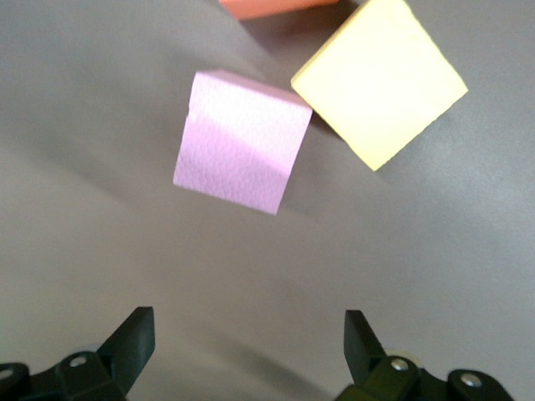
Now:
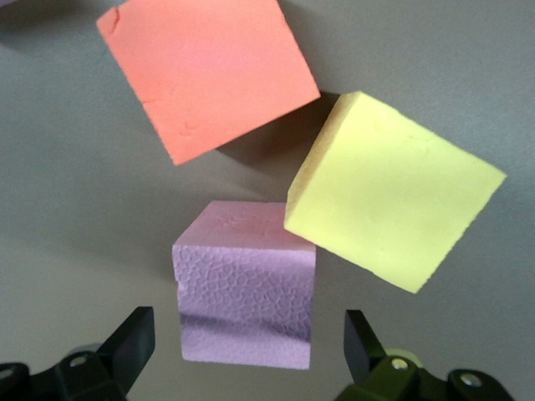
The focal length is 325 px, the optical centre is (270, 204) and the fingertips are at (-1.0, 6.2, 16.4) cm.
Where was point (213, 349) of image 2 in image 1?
[200, 179]
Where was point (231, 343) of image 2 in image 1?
[218, 176]
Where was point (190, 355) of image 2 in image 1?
[179, 180]
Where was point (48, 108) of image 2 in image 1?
out of view
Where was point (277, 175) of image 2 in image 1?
[287, 63]
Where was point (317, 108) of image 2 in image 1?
[336, 15]
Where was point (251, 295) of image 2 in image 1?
[249, 136]
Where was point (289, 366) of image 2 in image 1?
[260, 207]
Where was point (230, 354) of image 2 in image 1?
[213, 186]
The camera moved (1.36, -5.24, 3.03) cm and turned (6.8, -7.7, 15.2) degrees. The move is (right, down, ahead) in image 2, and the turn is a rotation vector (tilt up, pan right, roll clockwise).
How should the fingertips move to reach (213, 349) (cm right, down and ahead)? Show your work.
Same point in image 1: (200, 179)
Lens distortion: small
Without the rotation = (200, 179) rotated by (-6.8, 7.7, -15.2) degrees = (245, 231)
Parallax in y = 231 - 349 = -118 px
Pixels from centre = 231 - 204 = 27 px
Depth = (focal length × move down - pixels from centre × move ahead) / parallax = (325 × (-5.24) - 27 × 3.03) / (-118) = (-1703 - 81.81) / (-118) = -1784.81 / (-118) = 15.1 cm
Right of the camera = (x - centre x) × depth / focal length = (213 - 270) × 15.1 / 325 = -2.6 cm
Down from the camera = (y - centre y) × depth / focal length = (349 - 204) × 15.1 / 325 = 6.7 cm
From the fingertips = (right, down, depth) - fingertips = (-2.6, 6.7, 15.1) - (-1.0, 6.2, 16.4) = (-1.6, 0.5, -1.3) cm
Would closing now pinch that exact spot? yes
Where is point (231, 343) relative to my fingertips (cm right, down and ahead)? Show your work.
Same point in image 1: (218, 176)
Lens distortion: small
Without the rotation = (218, 176) rotated by (-6.8, 7.7, -15.2) degrees = (261, 223)
Parallax in y = 223 - 343 = -120 px
Pixels from centre = 223 - 204 = 19 px
Depth = (focal length × move down - pixels from centre × move ahead) / parallax = (325 × (-5.24) - 19 × 3.03) / (-120) = (-1703 - 57.57) / (-120) = -1760.57 / (-120) = 14.7 cm
Right of the camera = (x - centre x) × depth / focal length = (231 - 270) × 14.7 / 325 = -1.8 cm
Down from the camera = (y - centre y) × depth / focal length = (343 - 204) × 14.7 / 325 = 6.3 cm
From the fingertips = (right, down, depth) - fingertips = (-1.8, 6.3, 14.7) - (-1.0, 6.2, 16.4) = (-0.8, 0.1, -1.7) cm
Would closing now pinch that exact spot? yes
